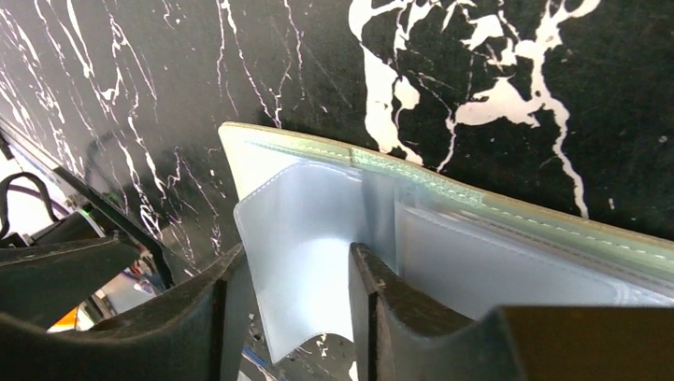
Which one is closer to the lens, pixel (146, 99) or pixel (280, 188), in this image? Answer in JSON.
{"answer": "pixel (280, 188)"}
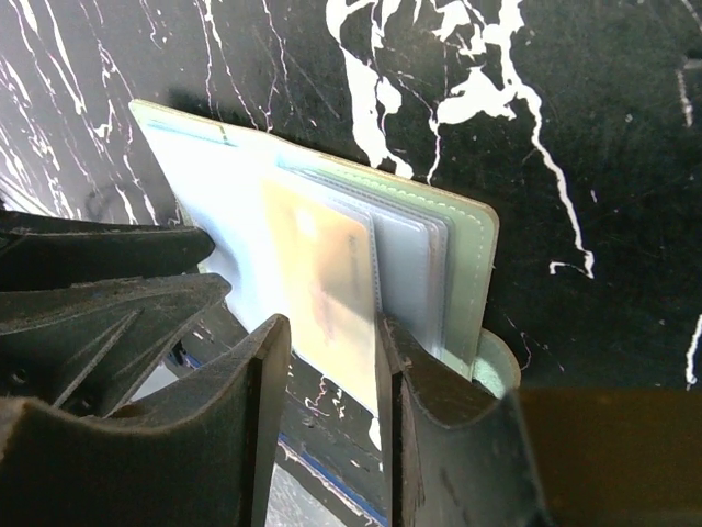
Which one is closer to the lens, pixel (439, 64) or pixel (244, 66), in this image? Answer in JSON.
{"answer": "pixel (439, 64)"}
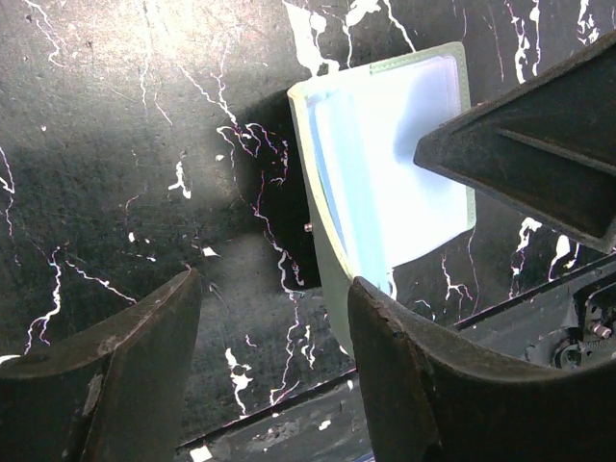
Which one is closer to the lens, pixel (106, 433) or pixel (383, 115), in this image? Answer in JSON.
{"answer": "pixel (106, 433)"}
